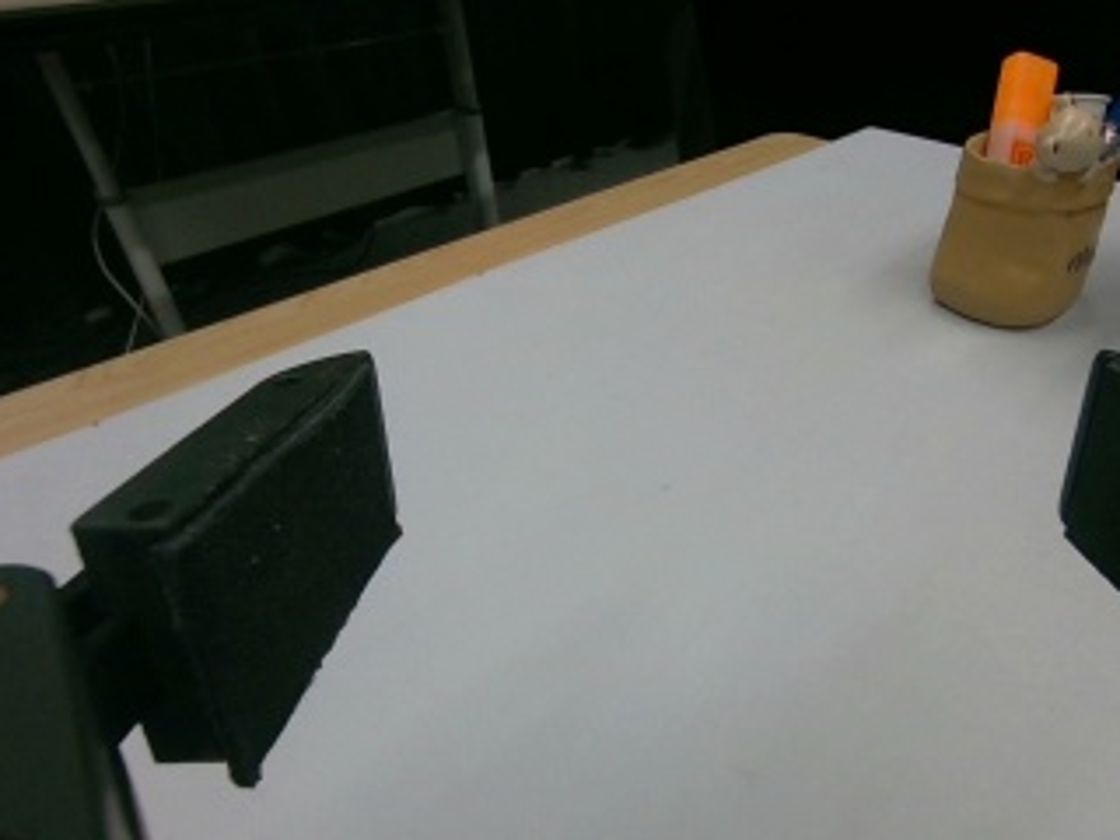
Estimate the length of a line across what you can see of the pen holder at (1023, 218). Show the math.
True size ≈ 7.1 cm
Opposite edges: (950, 211), (1095, 251)
Apparent size = √((1095 − 950)² + (251 − 211)²) = 150 px
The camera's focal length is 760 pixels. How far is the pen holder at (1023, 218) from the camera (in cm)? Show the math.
Depth = focal length × true size ÷ apparent size = 760 × 7.1 ÷ 150 = 36.0 cm
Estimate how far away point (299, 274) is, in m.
1.974
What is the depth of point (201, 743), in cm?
6.5
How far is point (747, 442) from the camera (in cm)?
31.1
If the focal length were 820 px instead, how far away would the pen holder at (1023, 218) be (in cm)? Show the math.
Depth = focal length × true size ÷ apparent size = 820 × 7.1 ÷ 150 = 38.8 cm
